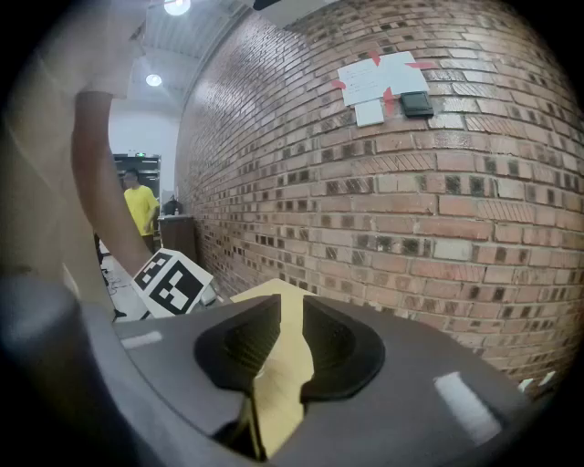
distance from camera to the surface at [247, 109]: 73.5 cm
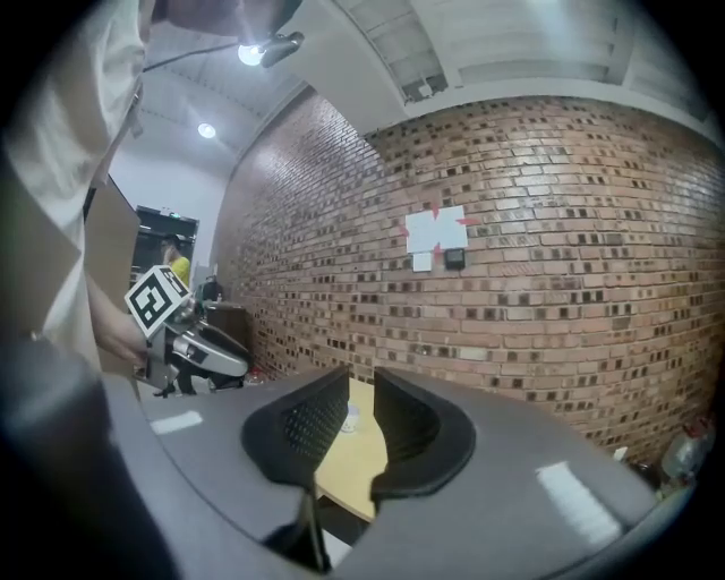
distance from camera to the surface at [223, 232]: 319.2 cm
